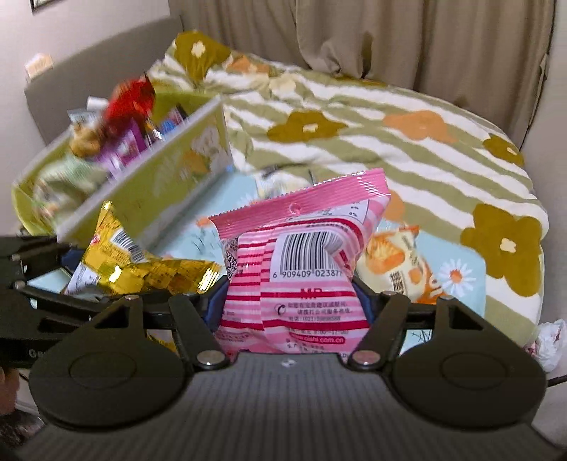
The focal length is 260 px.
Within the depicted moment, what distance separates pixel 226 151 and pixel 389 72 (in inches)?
43.45

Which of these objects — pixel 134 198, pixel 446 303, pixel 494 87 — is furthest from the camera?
pixel 494 87

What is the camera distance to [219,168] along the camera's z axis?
0.40 meters

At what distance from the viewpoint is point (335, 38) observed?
1068 mm

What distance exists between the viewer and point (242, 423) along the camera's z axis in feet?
0.12

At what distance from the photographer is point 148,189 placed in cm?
27.4

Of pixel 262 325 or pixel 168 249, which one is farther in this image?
pixel 168 249

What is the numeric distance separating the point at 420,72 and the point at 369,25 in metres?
0.36

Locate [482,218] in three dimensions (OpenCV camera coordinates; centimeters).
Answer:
(50.6, -0.2, 54.5)

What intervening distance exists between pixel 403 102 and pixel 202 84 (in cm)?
90.4

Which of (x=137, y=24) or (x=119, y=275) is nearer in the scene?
(x=119, y=275)

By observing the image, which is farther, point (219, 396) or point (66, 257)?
point (66, 257)

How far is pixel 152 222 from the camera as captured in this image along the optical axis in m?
0.30

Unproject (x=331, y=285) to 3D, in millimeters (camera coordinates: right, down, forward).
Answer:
(17, 25, 99)

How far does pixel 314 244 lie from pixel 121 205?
234mm

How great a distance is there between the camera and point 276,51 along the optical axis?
131.3 centimetres

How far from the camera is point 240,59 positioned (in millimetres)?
1124

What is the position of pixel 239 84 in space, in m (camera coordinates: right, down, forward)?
(-0.207, -0.592, 1.034)

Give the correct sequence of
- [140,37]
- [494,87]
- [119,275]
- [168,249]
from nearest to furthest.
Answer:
[119,275] → [168,249] → [494,87] → [140,37]

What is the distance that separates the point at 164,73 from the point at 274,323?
4.654ft

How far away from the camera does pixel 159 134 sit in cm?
34.0

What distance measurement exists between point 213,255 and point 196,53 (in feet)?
3.79

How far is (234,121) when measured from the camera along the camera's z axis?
84.9cm
